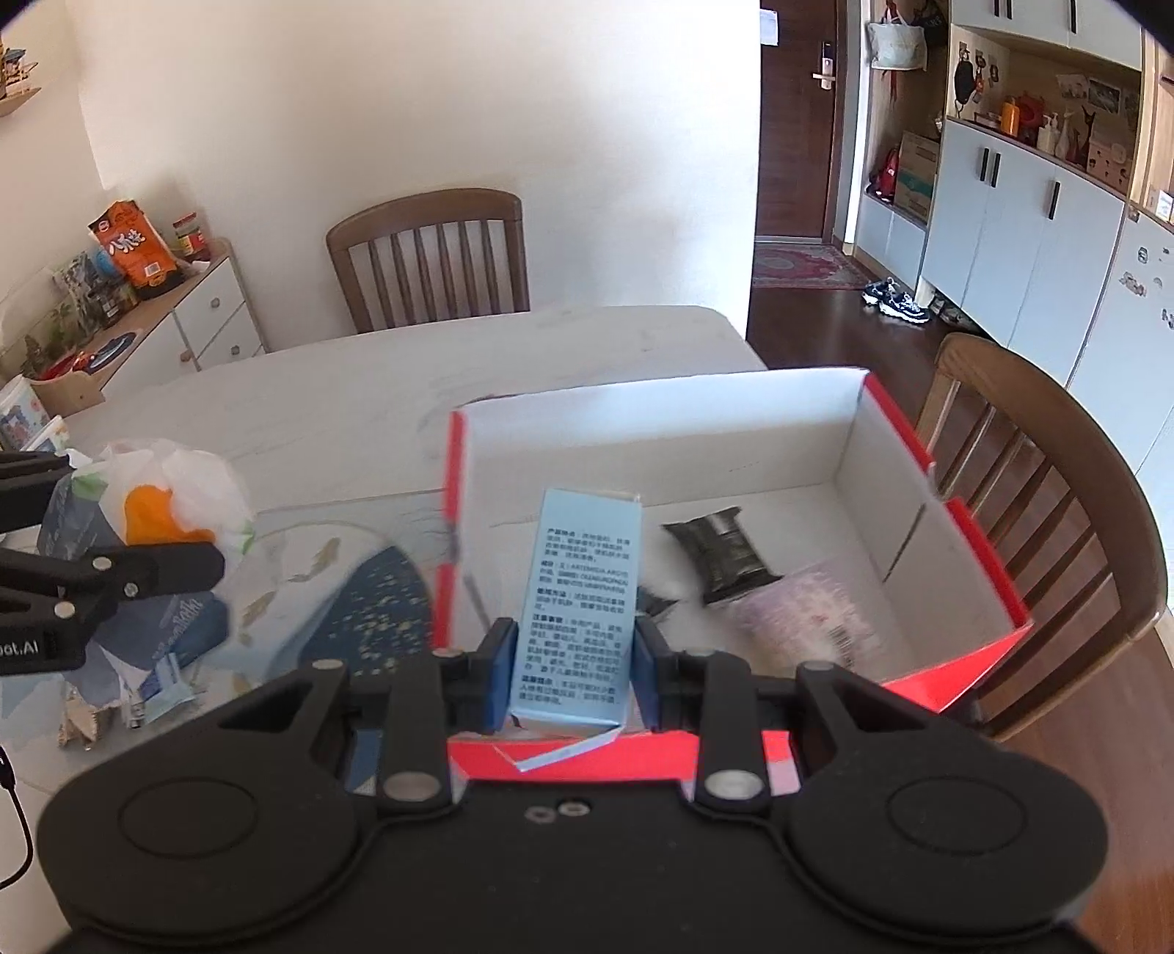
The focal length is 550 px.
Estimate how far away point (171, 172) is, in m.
0.872
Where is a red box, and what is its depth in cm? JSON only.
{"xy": [969, 531], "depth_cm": 23.8}
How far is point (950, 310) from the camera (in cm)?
196.6
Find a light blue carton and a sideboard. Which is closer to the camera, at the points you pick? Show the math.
Light blue carton: pixel (580, 602), depth ≈ 13.6 cm
Sideboard: pixel (183, 323), depth ≈ 90.1 cm
Depths: 13.6 < 90.1
Closer to the camera: light blue carton
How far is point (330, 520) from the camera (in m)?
0.426
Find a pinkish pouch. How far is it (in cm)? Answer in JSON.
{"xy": [807, 616], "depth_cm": 28.0}
